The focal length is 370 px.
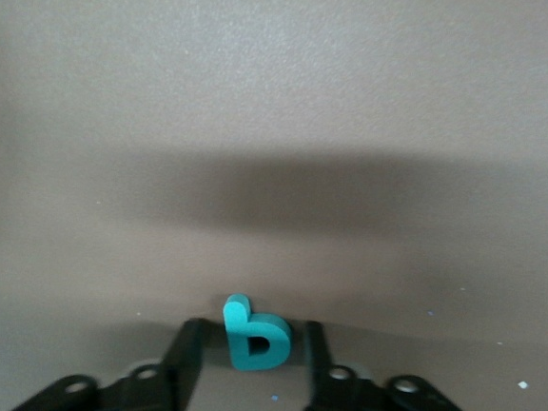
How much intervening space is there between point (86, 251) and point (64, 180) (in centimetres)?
3.0

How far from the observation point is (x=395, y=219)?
5.60 inches

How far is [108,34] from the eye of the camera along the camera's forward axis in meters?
0.13

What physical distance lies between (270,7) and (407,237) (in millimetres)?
99

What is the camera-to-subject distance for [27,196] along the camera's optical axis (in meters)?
0.15

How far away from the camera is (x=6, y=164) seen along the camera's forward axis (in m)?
0.14

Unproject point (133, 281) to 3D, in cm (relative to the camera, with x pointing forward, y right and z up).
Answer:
(15.3, -5.8, -3.1)

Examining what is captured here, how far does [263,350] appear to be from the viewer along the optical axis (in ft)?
0.50

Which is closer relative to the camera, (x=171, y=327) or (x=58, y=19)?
(x=58, y=19)

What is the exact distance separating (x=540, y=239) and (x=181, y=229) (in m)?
0.14

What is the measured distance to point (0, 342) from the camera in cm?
16.3

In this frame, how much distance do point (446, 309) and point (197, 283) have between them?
10.2 cm

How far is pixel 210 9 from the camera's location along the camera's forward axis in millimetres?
128

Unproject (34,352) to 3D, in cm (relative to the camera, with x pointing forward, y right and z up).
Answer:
(16.3, -10.6, -6.5)

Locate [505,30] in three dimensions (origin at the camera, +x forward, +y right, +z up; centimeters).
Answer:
(12.5, 8.0, 6.0)

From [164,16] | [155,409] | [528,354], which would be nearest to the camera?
[155,409]

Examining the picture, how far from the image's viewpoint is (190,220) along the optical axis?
0.15m

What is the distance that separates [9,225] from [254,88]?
0.12m

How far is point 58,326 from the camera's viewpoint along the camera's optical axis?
0.524ft

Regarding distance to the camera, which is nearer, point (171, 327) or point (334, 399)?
point (334, 399)

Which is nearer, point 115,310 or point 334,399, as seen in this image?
point 334,399

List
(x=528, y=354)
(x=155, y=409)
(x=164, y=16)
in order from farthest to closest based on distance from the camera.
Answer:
1. (x=528, y=354)
2. (x=164, y=16)
3. (x=155, y=409)

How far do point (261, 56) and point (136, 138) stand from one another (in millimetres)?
56
